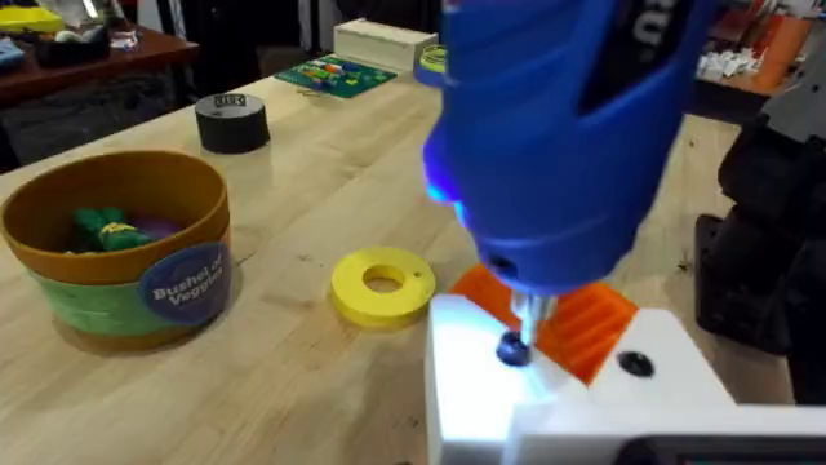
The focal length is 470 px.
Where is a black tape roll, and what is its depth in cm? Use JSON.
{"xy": [234, 123], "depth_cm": 57.0}
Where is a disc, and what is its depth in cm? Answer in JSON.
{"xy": [383, 284], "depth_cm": 41.4}
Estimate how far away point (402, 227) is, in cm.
49.0
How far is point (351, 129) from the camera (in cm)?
67.8
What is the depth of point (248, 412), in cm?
30.7
